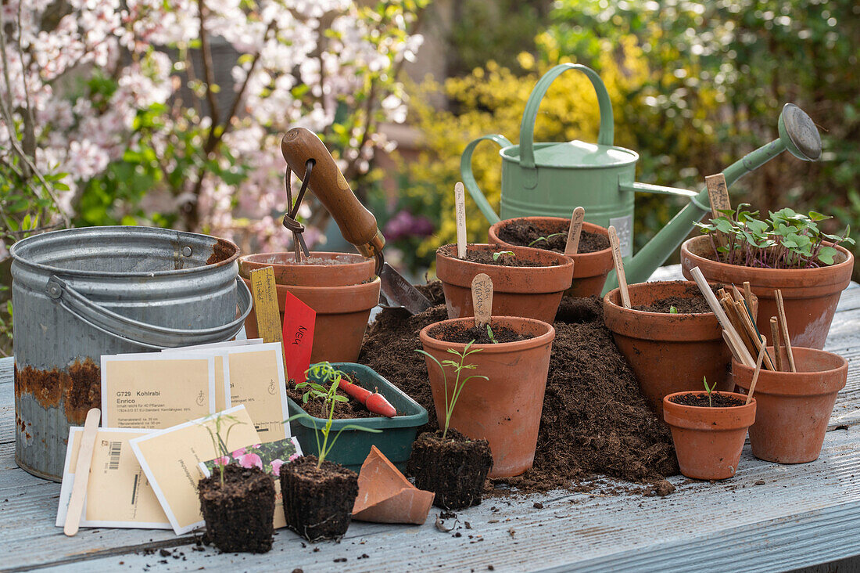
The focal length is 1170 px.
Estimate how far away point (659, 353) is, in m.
1.029
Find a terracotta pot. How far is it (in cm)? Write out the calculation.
Location: (793, 284)
Endpoints: (681, 257), (834, 307)
Apparent span = √((834 - 681)² + (307 - 257)²) = 161 px
True span ≈ 15.0 cm
Distance = focal length · true span / apparent span = 1170 · 15.0 / 161 = 109.0 cm
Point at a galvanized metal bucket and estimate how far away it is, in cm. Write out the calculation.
Location: (108, 318)
Endpoints: (15, 394), (213, 237)
Apparent span = √((213 - 15)² + (394 - 237)²) = 253 px
True span ≈ 20.5 cm
Distance = focal length · true span / apparent span = 1170 · 20.5 / 253 = 94.8 cm
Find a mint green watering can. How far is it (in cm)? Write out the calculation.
Location: (610, 175)
Endpoints: (463, 180), (818, 156)
Apparent span = √((818 - 463)² + (180 - 156)²) = 356 px
True span ≈ 39.9 cm
Distance = focal length · true span / apparent span = 1170 · 39.9 / 356 = 131.1 cm
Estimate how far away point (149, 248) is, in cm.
105.0
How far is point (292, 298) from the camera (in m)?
1.050
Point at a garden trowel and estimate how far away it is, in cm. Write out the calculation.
Location: (349, 214)
Endpoints: (291, 129), (416, 312)
Apparent span = √((416 - 291)² + (312 - 129)²) = 222 px
True span ≈ 20.8 cm
Distance = focal length · true span / apparent span = 1170 · 20.8 / 222 = 109.6 cm
